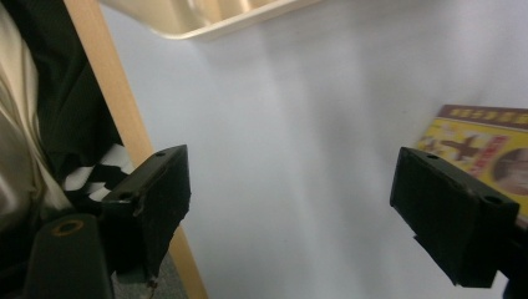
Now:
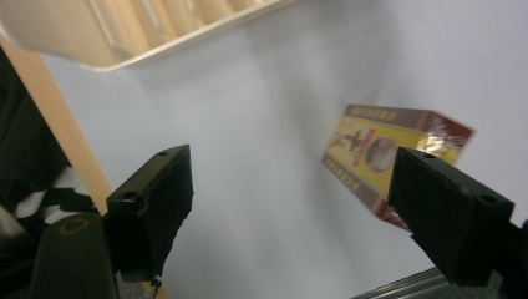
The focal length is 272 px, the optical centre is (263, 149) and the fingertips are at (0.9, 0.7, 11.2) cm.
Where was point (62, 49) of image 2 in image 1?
[134, 8]
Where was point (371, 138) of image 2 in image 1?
[501, 148]
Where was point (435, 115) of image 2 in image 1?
out of view
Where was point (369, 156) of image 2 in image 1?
[499, 170]
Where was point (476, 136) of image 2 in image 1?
out of view
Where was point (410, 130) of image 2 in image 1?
out of view
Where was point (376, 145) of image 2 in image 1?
[514, 157]
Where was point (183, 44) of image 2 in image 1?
[259, 17]
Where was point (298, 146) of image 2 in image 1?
[374, 148]
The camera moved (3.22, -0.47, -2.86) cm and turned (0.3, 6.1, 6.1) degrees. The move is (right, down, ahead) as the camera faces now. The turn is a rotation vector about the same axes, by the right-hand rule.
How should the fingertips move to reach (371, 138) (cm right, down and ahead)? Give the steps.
Same point in image 1: (501, 148)
Lens distortion: small
Corrected for the turn = (501, 148) rotated by (-0.3, -6.1, -6.1) degrees = (453, 128)
Disparity in x = 453 − 371 = 82 px
Pixels from centre = 453 − 263 = 190 px
Depth = (focal length × move right − pixels from centre × move ahead) ÷ disparity = (272 × 3.22 − 190 × (-2.86)) ÷ 82 = (875.84 − (-543.4)) ÷ 82 = 1419.24 ÷ 82 = 17.3 cm
Right of the camera = (x − centre x) × depth ÷ focal length = (371 − 263) × 17.3 ÷ 272 = 6.9 cm
Down from the camera = (y − centre y) × depth ÷ focal length = (138 − 149) × 17.3 ÷ 272 = -0.7 cm
From the fingertips = (right, down, depth) − fingertips = (6.9, -0.7, 17.3) − (0.9, 0.7, 11.2) = (6.0, -1.4, 6.1) cm
Would closing now pinch that exact spot? no
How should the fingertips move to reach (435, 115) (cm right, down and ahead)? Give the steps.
Same point in image 1: out of view, so can't triangulate
Depth ≈ 12.9 cm
Right of the camera = (x − centre x) × depth ÷ focal length = (435 − 263) × 12.9 ÷ 272 = 8.2 cm
Down from the camera = (y − centre y) × depth ÷ focal length = (115 − 149) × 12.9 ÷ 272 = -1.6 cm
From the fingertips = (right, down, depth) − fingertips = (8.2, -1.6, 12.9) − (0.9, 0.7, 11.2) = (7.3, -2.3, 1.7) cm
Would closing now pinch that exact spot? no
